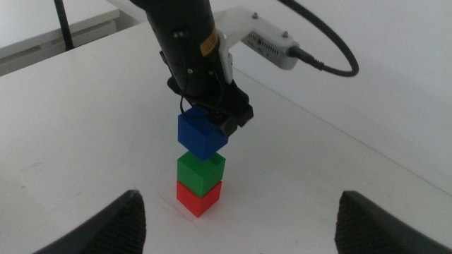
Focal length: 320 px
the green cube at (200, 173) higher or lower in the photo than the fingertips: higher
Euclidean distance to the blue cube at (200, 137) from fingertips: 0.280 m
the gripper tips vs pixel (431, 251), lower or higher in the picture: higher
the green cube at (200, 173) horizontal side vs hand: left
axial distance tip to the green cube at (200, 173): 0.288 m
